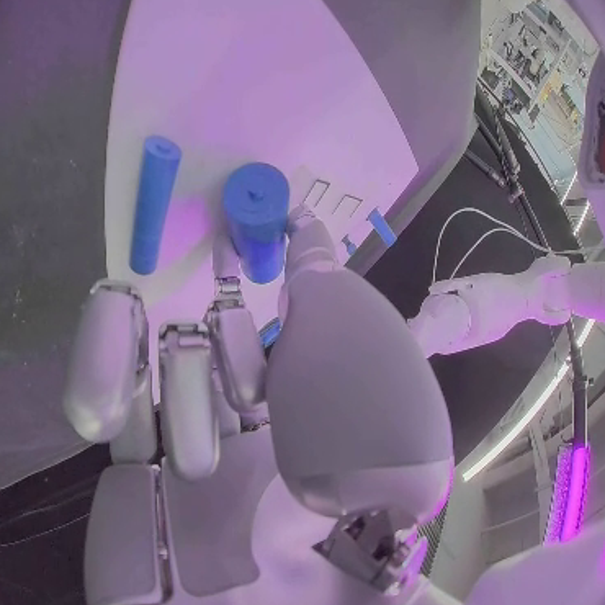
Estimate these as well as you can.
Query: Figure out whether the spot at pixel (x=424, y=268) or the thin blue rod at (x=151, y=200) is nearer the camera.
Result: the thin blue rod at (x=151, y=200)
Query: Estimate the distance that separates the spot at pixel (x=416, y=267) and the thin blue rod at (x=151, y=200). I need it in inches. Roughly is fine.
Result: roughly 32 in
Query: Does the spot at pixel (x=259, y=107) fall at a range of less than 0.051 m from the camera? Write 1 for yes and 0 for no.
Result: 0
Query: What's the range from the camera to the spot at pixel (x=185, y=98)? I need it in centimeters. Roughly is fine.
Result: roughly 6 cm
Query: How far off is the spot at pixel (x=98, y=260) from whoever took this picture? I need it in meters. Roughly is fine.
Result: roughly 0.08 m
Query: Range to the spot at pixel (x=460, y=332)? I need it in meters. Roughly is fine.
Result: roughly 0.34 m
